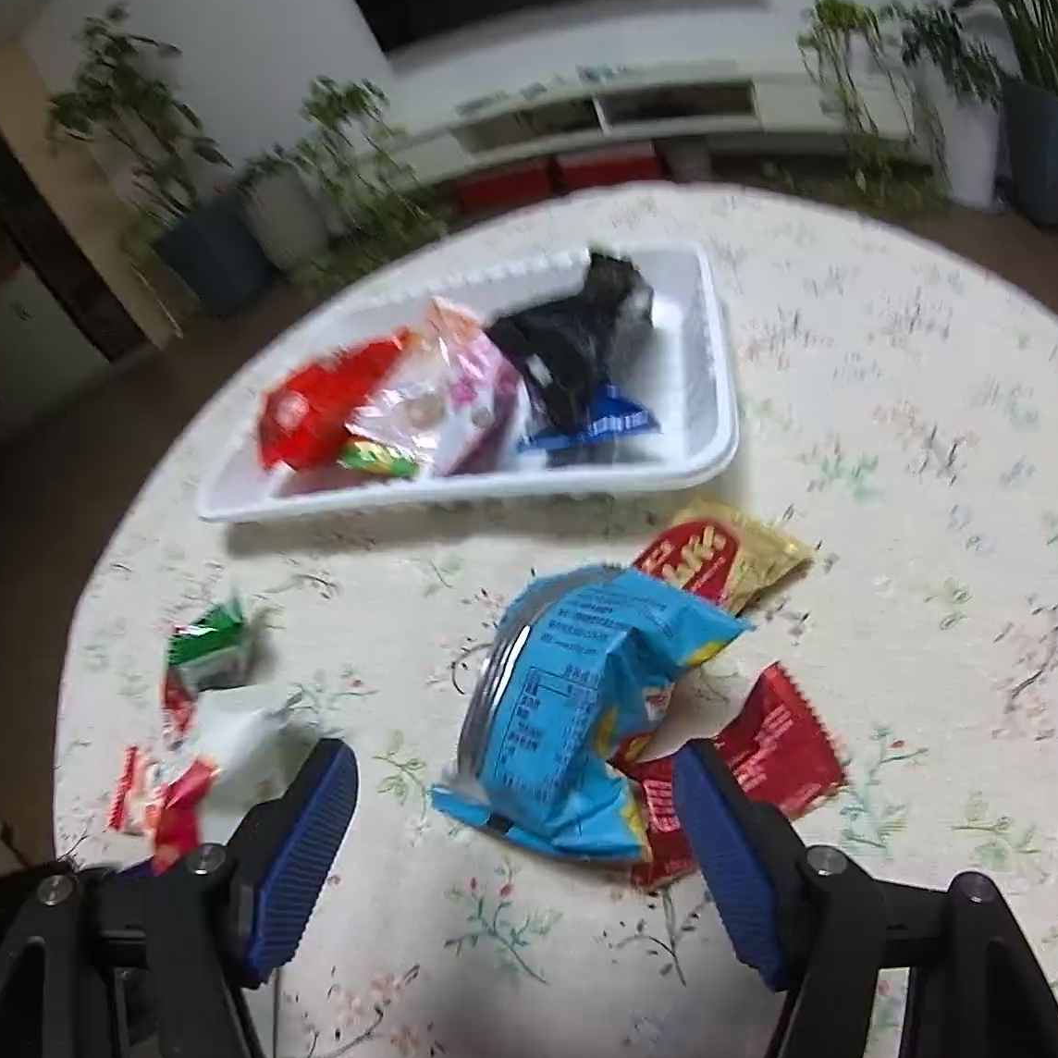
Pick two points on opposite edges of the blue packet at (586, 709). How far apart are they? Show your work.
Physical span ≈ 8.1 cm
Edge pixels: (527, 846), (645, 575)
Span in the image = √((645 − 527)² + (846 − 575)²) = 296 px
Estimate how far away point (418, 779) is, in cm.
18.6
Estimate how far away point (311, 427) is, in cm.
26.2
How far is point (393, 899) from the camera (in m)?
0.165
